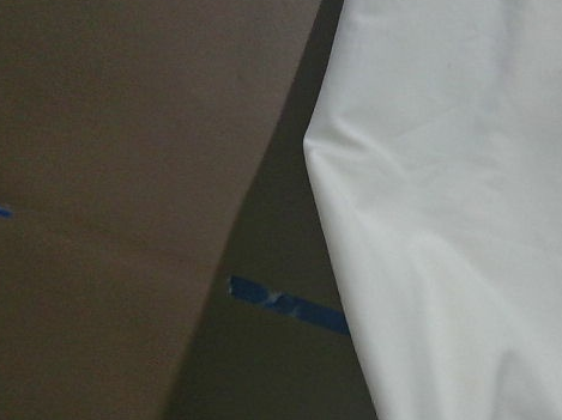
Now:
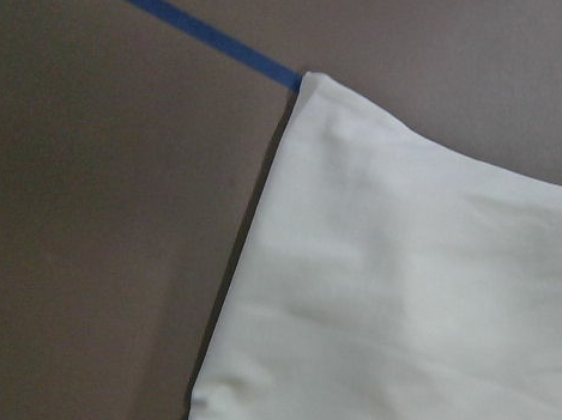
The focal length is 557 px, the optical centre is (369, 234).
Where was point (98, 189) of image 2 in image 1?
out of view
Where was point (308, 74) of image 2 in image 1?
out of view
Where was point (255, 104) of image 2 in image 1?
out of view
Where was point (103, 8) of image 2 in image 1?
out of view
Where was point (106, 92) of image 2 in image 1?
out of view
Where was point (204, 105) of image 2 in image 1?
out of view
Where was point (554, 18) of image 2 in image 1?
out of view
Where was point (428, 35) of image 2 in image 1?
out of view
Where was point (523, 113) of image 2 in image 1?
out of view
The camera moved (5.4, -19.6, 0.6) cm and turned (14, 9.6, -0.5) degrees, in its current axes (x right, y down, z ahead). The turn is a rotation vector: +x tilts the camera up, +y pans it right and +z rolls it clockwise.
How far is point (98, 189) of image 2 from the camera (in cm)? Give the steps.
Same point in image 1: out of view, so can't triangulate
Depth by eye ~ 27.5 cm
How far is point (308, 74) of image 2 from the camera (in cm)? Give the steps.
Same point in image 1: out of view, so can't triangulate
Depth by eye ~ 31.1 cm
